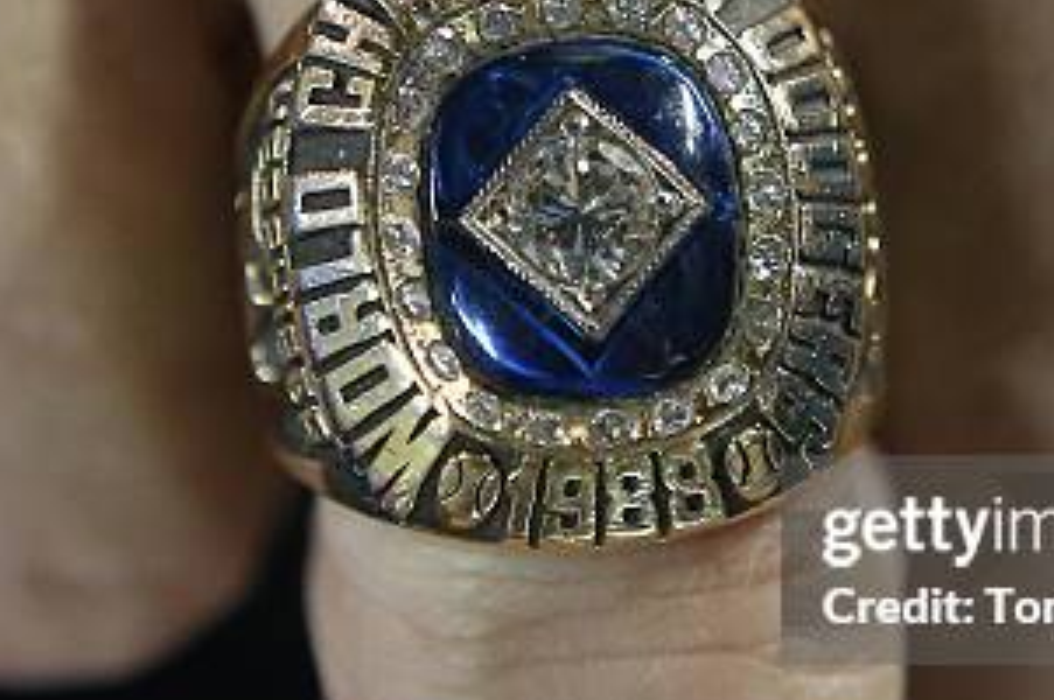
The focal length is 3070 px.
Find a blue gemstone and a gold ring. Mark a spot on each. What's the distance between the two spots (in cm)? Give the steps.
Blue gemstone: pixel (523, 313), depth ~ 11.4 cm
Gold ring: pixel (562, 232), depth ~ 11.4 cm
Offset in the image plane ~ 0.3 cm
Depth offset = 11.4 - 11.4 = 0.0 cm
Distance = sqrt(offset in the image plane**2 + depth offset**2) = sqrt(0.3**2 + 0.0**2) = 0.3 cm
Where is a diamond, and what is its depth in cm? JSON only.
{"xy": [583, 211], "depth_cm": 11.4}
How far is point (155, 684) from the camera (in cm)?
14.1
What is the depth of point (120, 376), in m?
0.13
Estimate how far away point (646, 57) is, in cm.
11.5
